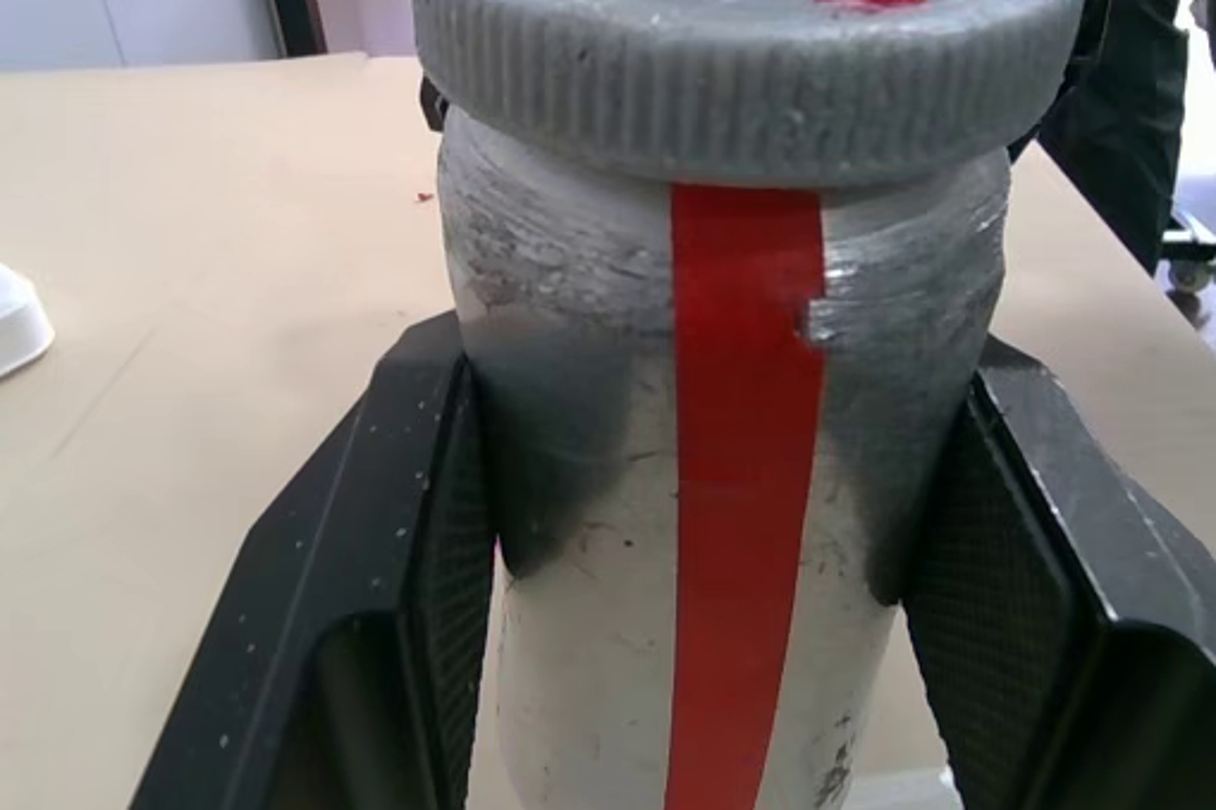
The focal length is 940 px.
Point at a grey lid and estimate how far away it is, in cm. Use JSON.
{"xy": [617, 8], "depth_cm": 5.7}
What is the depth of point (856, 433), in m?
0.07
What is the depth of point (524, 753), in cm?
9.9
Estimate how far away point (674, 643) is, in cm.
7.7
